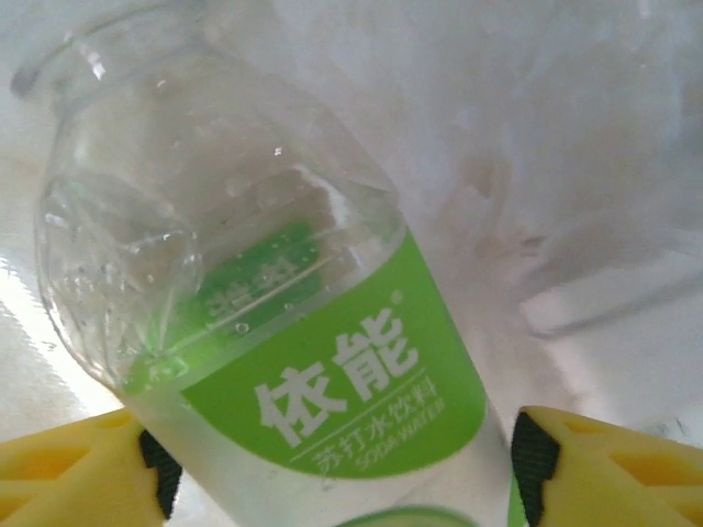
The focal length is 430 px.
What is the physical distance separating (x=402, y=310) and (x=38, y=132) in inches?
3.48

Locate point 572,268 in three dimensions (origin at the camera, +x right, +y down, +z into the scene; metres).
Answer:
(0.078, 0.000, 0.146)

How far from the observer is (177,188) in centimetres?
10.1

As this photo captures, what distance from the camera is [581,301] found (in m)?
0.151

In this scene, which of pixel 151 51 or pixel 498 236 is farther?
pixel 498 236

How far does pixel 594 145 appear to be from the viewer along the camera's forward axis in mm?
136

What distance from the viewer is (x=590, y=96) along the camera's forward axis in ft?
0.431

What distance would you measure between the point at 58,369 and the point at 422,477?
92 millimetres

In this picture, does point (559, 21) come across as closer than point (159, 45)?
No

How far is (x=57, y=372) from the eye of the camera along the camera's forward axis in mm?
108

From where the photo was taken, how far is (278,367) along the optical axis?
0.063 m

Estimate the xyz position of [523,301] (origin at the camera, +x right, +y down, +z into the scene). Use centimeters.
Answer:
(6.0, 1.1, 14.4)

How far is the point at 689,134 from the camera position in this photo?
14.6 cm

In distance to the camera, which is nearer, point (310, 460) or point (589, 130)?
point (310, 460)

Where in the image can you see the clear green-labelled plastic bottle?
(328,384)

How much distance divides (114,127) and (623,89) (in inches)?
5.78

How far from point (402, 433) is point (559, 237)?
0.099 metres

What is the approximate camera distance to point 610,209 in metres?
0.144
